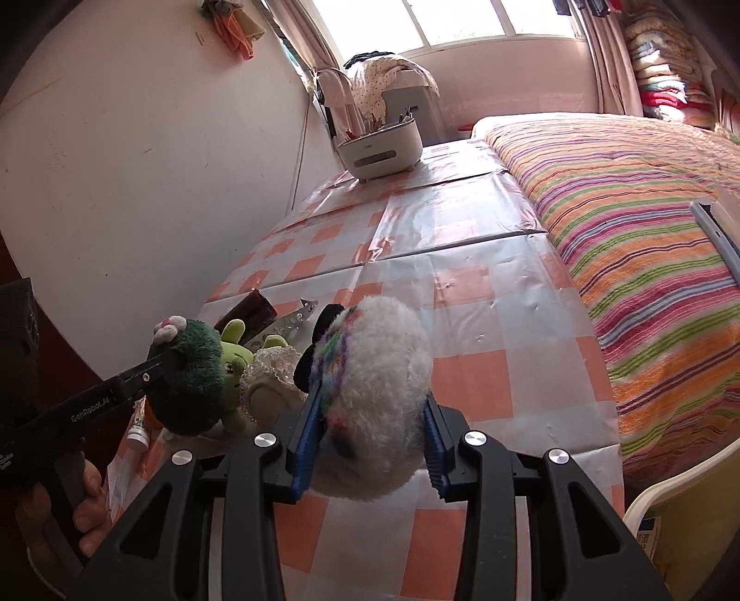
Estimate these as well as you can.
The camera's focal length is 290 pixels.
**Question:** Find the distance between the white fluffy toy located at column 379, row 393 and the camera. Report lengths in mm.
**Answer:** 95 millimeters

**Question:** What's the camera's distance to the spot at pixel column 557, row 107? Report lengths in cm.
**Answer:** 156.1 centimeters

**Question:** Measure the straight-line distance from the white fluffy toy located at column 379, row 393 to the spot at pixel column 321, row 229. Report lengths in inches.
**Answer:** 19.0 inches

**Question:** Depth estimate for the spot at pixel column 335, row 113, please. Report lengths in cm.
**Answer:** 132.8 centimeters

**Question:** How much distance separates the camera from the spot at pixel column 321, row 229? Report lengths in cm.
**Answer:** 52.6 centimeters

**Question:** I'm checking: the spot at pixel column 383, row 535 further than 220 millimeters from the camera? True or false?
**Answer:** false

